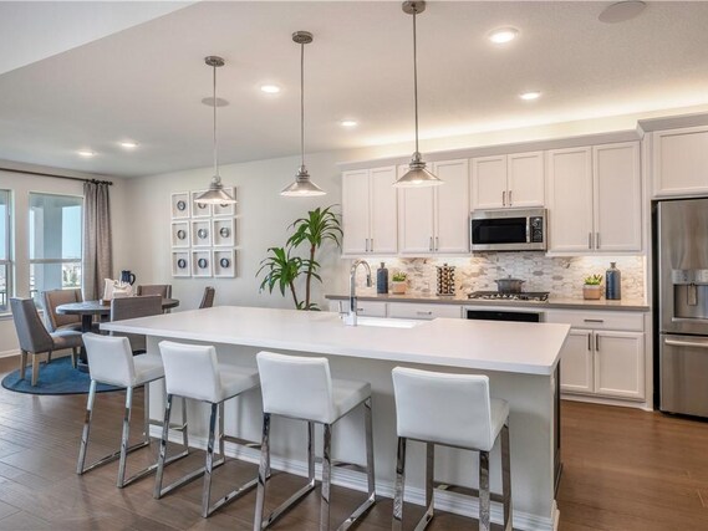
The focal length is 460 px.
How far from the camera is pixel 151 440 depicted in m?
3.45

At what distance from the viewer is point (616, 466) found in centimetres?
288

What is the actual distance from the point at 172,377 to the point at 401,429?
1.37 metres

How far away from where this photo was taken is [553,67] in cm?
320

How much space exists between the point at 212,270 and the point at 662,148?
5692mm

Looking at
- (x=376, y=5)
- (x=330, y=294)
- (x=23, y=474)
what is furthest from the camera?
(x=330, y=294)

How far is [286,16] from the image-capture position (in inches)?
99.9

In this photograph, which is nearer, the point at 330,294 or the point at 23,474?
the point at 23,474

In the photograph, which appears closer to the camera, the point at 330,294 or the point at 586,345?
the point at 586,345

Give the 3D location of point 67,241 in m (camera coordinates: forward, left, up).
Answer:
(7.16, 4.34, 0.36)

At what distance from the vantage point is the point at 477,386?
179 cm

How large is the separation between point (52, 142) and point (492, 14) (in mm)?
5113

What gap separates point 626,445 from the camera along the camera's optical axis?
10.5ft

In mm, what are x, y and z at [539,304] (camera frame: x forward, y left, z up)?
(4139, -1690, -351)

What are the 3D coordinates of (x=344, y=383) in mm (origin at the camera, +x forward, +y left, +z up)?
(2508, 52, -642)

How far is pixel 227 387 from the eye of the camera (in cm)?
255

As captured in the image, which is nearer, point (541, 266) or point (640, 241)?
point (640, 241)

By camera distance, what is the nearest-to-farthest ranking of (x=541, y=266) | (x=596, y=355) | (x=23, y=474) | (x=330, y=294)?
(x=23, y=474) < (x=596, y=355) < (x=541, y=266) < (x=330, y=294)

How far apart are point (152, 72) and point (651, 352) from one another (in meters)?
4.50

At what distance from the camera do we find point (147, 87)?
143 inches

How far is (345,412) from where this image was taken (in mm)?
2257

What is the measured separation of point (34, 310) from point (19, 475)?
8.33 feet

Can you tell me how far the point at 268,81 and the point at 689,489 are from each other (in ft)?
12.5
